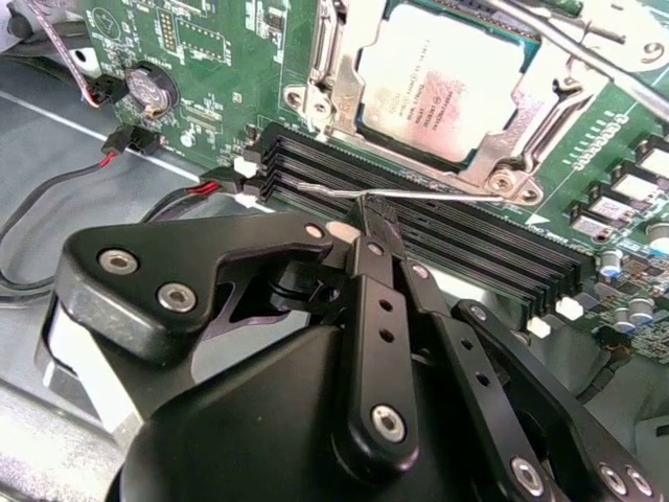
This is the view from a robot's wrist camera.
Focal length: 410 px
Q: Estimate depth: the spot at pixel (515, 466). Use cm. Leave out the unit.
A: 6.8
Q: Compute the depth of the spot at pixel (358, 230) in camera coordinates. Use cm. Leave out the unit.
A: 13.7
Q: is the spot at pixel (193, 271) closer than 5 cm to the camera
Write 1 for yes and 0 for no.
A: 0
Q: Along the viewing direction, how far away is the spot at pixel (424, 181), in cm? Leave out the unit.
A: 16.4
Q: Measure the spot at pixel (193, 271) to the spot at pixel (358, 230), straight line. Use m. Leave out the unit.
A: 0.067
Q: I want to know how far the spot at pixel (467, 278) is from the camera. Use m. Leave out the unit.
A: 0.196
